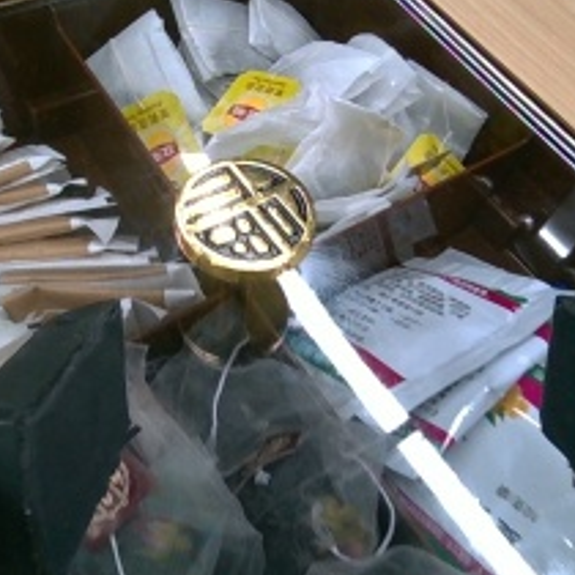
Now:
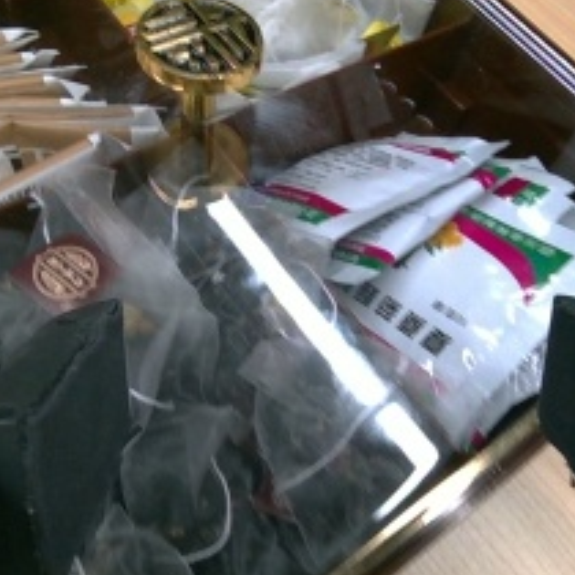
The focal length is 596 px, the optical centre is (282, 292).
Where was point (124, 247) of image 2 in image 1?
[159, 446]
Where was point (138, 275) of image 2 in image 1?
[174, 481]
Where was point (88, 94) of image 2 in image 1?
[118, 230]
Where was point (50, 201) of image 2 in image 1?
hidden
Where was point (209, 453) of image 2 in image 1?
out of view
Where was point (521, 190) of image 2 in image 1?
out of view
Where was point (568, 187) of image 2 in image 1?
out of view
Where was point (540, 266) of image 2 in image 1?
out of view
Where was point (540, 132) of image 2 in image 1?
out of view
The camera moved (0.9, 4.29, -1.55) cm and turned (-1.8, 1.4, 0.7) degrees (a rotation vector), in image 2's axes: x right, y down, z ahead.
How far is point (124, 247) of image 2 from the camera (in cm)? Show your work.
Match in image 1: (159, 446)
Lens distortion: small
Without the rotation = (159, 446) rotated by (1.8, -1.4, -0.7) degrees = (147, 429)
Disparity in y = 429 - 247 = 182 px
Pixels from centre = 429 - 292 = 137 px
Depth = (focal length × move down - pixels from centre × move ahead) / disparity = (596 × 4.29 - 137 × (-1.55)) / 182 = (2556.84 - (-212.35)) / 182 = 2769.19 / 182 = 15.2 cm
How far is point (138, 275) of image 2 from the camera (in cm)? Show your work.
Match in image 1: (174, 481)
Lens distortion: small
Without the rotation = (174, 481) rotated by (1.8, -1.4, -0.7) degrees = (162, 463)
Disparity in y = 463 - 275 = 188 px
Pixels from centre = 463 - 292 = 171 px
Depth = (focal length × move down - pixels from centre × move ahead) / disparity = (596 × 4.29 - 171 × (-1.55)) / 188 = (2556.84 - (-265.05)) / 188 = 2821.89 / 188 = 15.0 cm
